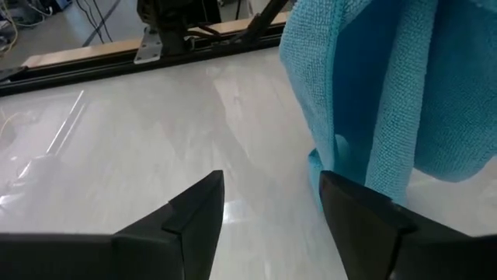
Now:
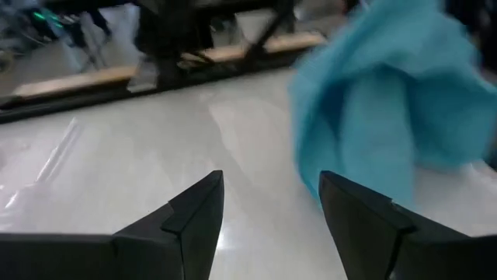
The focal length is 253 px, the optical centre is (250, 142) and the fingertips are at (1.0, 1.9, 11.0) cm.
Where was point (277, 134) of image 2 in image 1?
[282, 110]
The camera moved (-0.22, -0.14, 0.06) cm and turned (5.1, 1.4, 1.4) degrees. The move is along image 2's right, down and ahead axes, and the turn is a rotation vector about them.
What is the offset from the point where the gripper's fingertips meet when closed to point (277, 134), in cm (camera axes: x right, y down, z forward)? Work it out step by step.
Same point in image 1: (282, 110)
Lens distortion: small
Corrected for the turn = (282, 110) rotated by (-5.1, -1.4, -1.4) degrees = (275, 132)
Parallax in x = 275 - 277 = -2 px, too small to triangulate
Depth by eye ≈ 35.0 cm
Right of the camera = (x - centre x) · depth / focal length = (277 - 250) · 35.0 / 253 = 3.7 cm
Down from the camera = (y - centre y) · depth / focal length = (134 - 142) · 35.0 / 253 = -1.1 cm
From the fingertips = (right, down, depth) - fingertips = (3.7, -1.1, 35.0) - (1.0, 1.9, 11.0) = (2.7, -3.0, 24.0) cm
Would closing now pinch that exact spot? no
